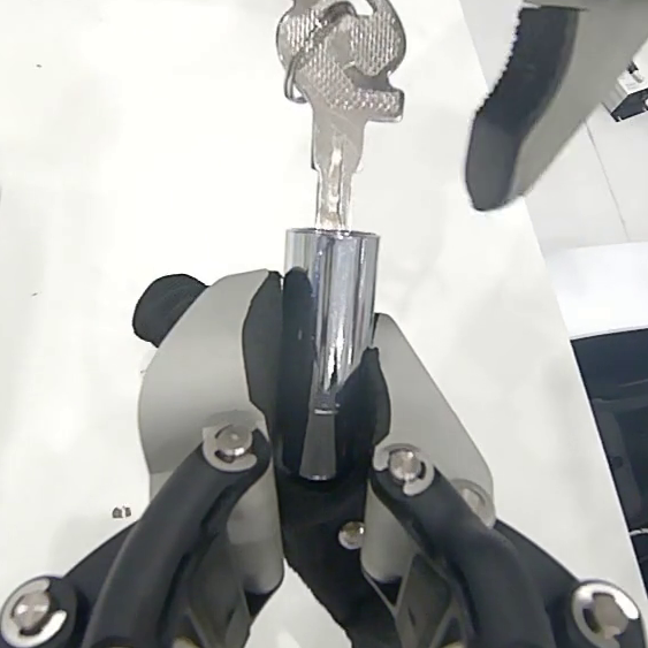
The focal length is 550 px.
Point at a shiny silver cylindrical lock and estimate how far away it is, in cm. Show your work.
Pixel: (328, 266)
Edge pixels: (320, 479), (332, 229)
Apparent size = √((332 − 320)² + (479 − 229)²) = 250 px
True size ≈ 5.0 cm
Depth = focal length × true size ÷ apparent size = 550 × 5.0 ÷ 250 = 11.0 cm
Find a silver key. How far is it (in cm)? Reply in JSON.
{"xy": [338, 54], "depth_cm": 10.6}
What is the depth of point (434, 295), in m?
0.36
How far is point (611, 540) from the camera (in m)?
0.33
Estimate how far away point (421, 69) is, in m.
0.44
